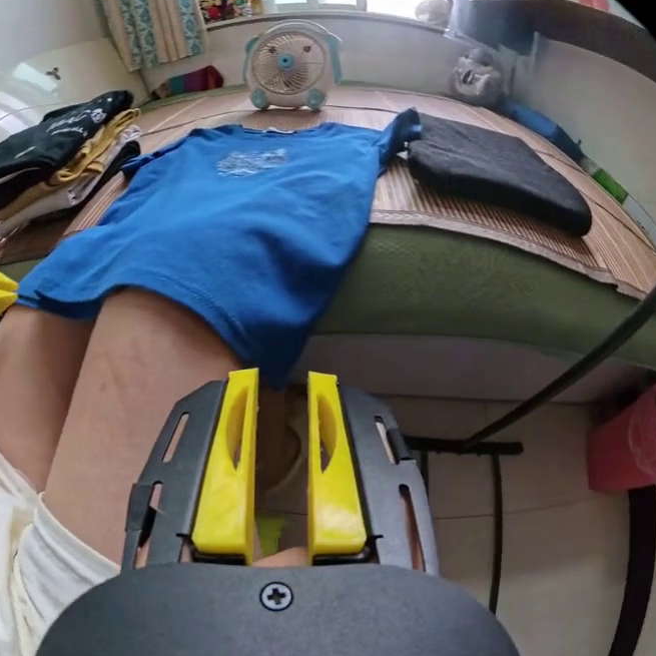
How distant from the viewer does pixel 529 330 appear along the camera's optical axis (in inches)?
17.45

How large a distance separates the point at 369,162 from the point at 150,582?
61.1cm

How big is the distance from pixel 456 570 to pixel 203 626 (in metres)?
0.905

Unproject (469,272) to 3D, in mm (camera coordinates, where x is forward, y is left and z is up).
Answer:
(417, -220, 92)

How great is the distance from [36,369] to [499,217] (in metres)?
0.729

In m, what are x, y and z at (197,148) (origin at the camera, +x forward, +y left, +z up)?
(0.614, 0.312, 0.483)

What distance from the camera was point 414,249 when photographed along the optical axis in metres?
0.416

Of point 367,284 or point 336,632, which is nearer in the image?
point 336,632

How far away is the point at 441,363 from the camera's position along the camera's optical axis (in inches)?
28.01

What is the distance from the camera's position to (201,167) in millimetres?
542

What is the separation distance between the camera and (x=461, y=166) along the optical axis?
457mm

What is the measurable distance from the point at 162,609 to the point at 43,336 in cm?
37.0

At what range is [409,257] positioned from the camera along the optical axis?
419 mm

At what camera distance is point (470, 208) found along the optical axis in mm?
455

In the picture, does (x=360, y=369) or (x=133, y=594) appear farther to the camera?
(x=360, y=369)

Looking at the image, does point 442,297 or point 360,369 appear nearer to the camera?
point 442,297

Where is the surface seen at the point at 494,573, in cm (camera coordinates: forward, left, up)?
(54.4, -54.0, -68.1)

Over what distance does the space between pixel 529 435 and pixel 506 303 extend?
69.4cm

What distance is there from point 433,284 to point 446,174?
20.5 cm

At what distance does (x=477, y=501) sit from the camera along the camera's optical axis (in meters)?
0.683

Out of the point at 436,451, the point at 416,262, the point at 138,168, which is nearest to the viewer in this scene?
the point at 416,262

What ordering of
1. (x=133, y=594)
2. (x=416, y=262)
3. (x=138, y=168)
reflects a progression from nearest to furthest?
(x=133, y=594) → (x=416, y=262) → (x=138, y=168)

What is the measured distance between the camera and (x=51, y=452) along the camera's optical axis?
0.623 ft
